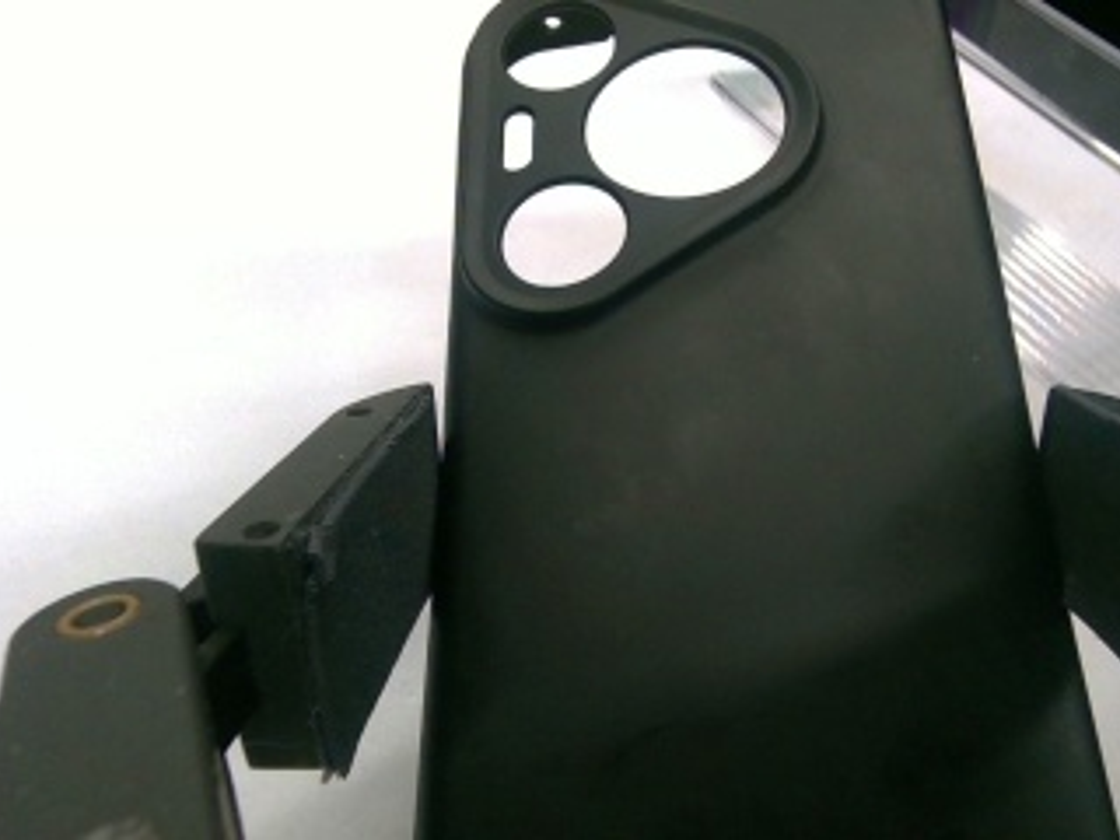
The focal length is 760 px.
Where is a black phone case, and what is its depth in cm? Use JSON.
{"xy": [754, 645], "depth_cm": 8.7}
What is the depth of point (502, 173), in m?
0.11
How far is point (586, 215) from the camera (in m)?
0.26
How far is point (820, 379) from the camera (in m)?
0.10
